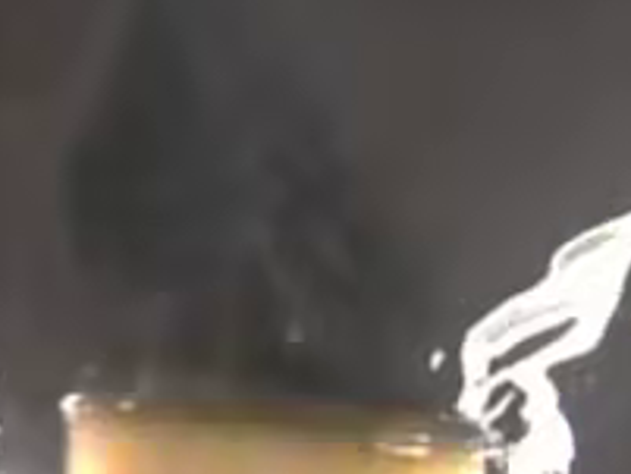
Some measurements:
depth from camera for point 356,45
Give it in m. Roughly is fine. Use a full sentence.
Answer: From the lens, point 356,45 is about 0.12 m away.
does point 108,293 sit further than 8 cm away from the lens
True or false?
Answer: True.
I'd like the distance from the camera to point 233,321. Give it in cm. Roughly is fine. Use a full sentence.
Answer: Point 233,321 is at a depth of 13 cm.
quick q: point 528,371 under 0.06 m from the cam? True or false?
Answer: False.
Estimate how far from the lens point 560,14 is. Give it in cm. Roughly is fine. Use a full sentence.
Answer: The camera sees point 560,14 at a depth of 12 cm.
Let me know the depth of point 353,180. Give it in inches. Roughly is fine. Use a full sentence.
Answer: The camera sees point 353,180 at a depth of 5 in.
